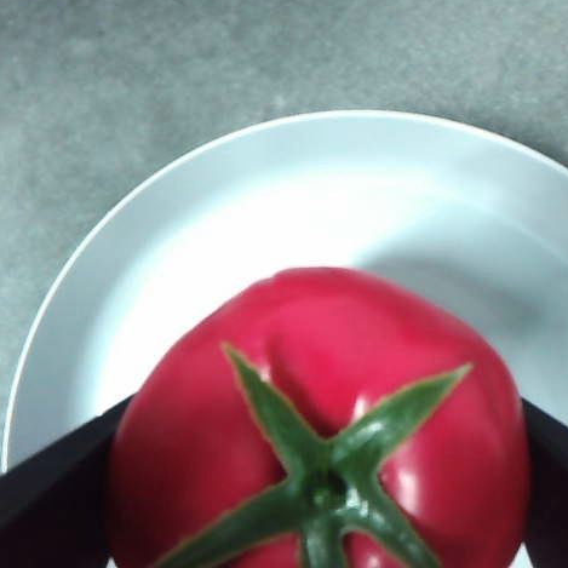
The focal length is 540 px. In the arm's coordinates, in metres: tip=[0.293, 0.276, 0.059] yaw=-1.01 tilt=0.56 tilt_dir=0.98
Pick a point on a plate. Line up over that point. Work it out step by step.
Plate: at (436, 205)
Going straight down, the gripper lands at: (322, 407)
Offset right in the image ≈ 0.025 m
Offset up in the image ≈ 0.051 m
Image right, in the arm's axes = (cos(yaw), sin(yaw)) = (cos(-1.01), sin(-1.01)) = (0.532, -0.847)
Image up, in the arm's axes = (-sin(yaw), cos(yaw)) = (0.847, 0.532)
Move = offset right · image right + offset up · image up = 0.025 · (0.532, -0.847) + 0.051 · (0.847, 0.532) = (0.056, 0.006) m
Goal = tip + move = (0.293, 0.276) + (0.056, 0.006) = (0.349, 0.282) m
Length of the move = √(0.056² + 0.006²) = 0.056 m
Lined up to begin with (within 0.02 m)? 0.056 ≥ 0.02, so no
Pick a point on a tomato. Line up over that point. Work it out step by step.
Tomato: at (331, 343)
Going straight down, the gripper lands at: (322, 407)
Offset right in the image ≈ 0.010 m
Offset up in the image ≈ 0.015 m
Image right, in the arm's axes = (cos(yaw), sin(yaw)) = (cos(-1.01), sin(-1.01)) = (0.532, -0.847)
Image up, in the arm's axes = (-sin(yaw), cos(yaw)) = (0.847, 0.532)
Move = offset right · image right + offset up · image up = 0.010 · (0.532, -0.847) + 0.015 · (0.847, 0.532) = (0.018, 0.000) m
Goal = tip + move = (0.293, 0.276) + (0.018, 0.000) = (0.311, 0.276) m
Length of the move = √(0.018² + 0.000²) = 0.018 m
Lined up to begin with (within 0.02 m)? 0.018 < 0.02, so yes
